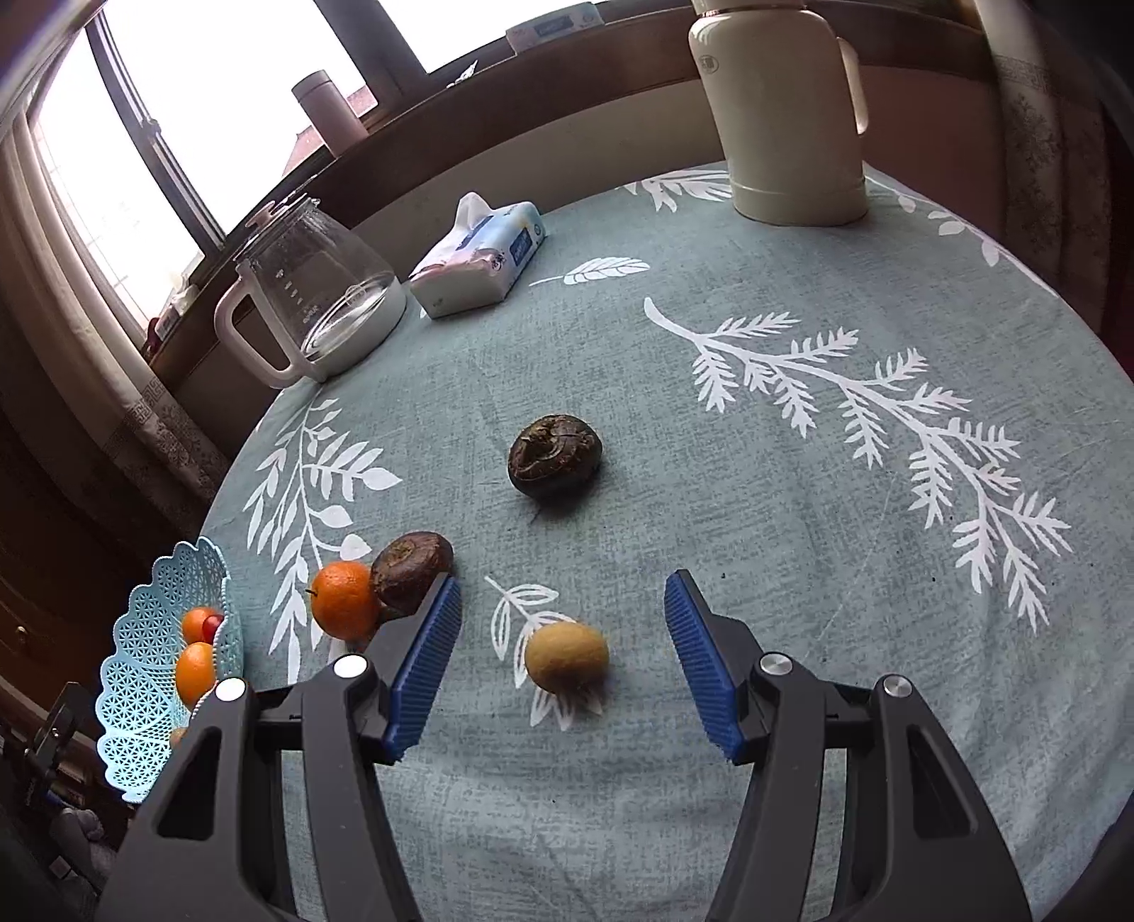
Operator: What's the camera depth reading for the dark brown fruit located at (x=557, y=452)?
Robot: ~7.5 inches.
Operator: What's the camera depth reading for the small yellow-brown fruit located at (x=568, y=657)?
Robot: ~5.2 inches.
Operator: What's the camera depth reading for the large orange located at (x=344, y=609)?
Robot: ~7.1 inches.
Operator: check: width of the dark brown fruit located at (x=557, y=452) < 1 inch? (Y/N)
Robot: N.
